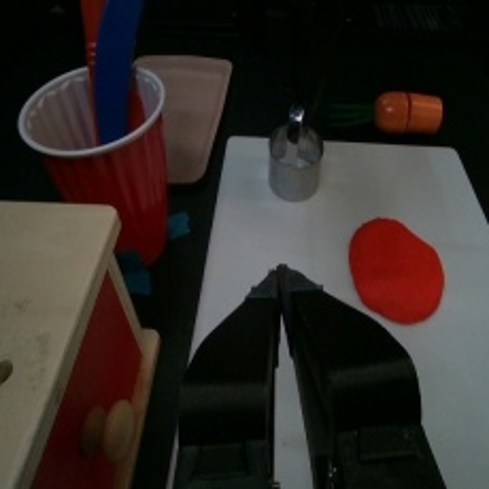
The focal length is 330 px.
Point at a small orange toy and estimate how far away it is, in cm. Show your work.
Pixel: (409, 111)
Opposite edges: (375, 112), (443, 112)
Span in pixels = 443 - 375 = 68 px
True span ≈ 7.7 cm
Depth = focal length · true span / span in pixels = 330 · 7.7 / 68 = 37.4 cm
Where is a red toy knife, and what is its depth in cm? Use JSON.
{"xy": [90, 1], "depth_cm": 24.7}
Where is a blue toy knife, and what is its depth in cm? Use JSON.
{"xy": [120, 52], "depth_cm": 24.5}
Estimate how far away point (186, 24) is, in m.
0.556
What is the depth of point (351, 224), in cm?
32.0
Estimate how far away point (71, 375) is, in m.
0.151
